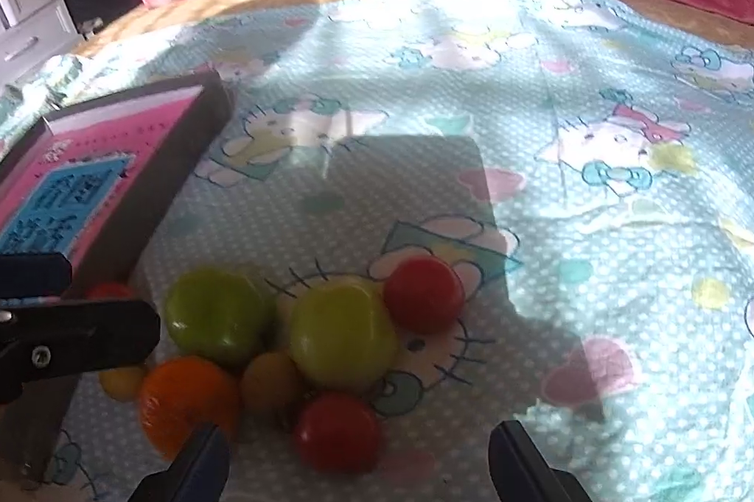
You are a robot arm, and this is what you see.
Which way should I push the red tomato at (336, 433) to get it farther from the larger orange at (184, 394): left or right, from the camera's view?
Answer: Right.
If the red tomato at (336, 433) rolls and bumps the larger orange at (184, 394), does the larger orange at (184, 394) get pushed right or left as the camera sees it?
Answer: Left.
